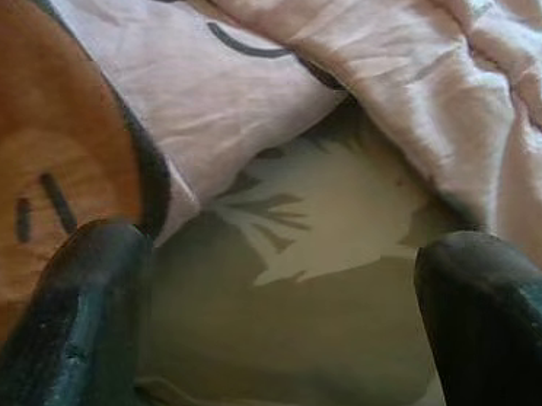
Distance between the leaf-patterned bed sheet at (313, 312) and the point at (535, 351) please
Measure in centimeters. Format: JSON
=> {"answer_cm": 15.8}
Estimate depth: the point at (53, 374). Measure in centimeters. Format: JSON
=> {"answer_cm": 5.8}
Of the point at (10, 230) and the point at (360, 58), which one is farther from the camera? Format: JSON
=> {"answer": "point at (360, 58)"}
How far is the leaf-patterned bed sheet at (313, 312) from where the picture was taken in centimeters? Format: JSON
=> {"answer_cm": 22.0}
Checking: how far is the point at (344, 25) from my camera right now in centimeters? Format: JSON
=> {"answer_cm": 20.1}
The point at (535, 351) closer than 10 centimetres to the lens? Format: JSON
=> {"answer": true}
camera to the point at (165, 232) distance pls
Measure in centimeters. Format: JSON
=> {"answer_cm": 17.8}
